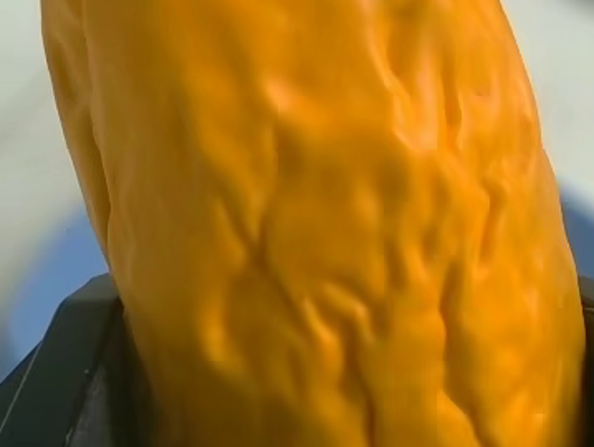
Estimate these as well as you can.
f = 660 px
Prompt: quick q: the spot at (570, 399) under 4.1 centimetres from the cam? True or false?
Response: False.

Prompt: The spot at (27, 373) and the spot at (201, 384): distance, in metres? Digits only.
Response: 0.019

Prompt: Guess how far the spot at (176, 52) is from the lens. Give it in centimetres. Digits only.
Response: 5.8

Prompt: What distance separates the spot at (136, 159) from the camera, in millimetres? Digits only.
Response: 62

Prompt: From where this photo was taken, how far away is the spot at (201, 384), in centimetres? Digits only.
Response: 6.3

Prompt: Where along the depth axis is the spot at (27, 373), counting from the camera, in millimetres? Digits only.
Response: 66

